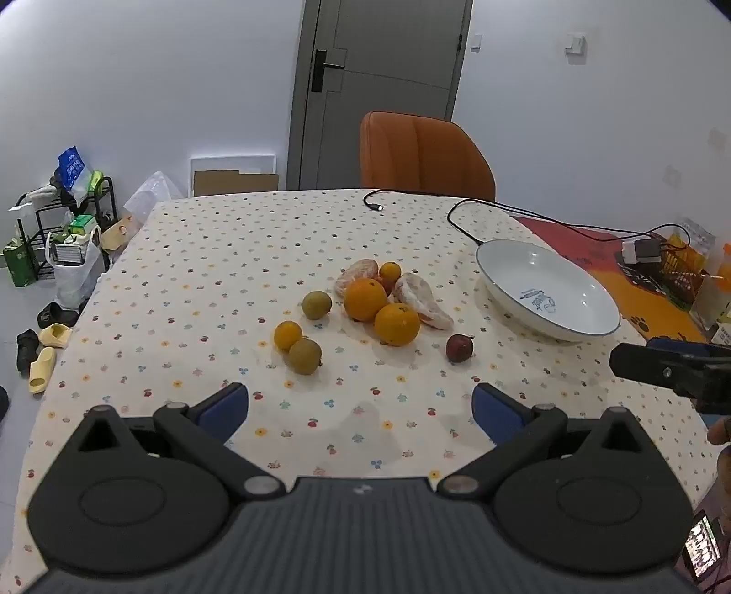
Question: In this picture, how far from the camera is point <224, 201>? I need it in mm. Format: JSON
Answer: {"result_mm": 528}

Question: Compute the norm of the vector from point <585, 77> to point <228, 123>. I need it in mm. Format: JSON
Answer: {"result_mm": 1591}

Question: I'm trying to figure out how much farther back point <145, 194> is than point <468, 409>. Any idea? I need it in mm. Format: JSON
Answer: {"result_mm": 1062}

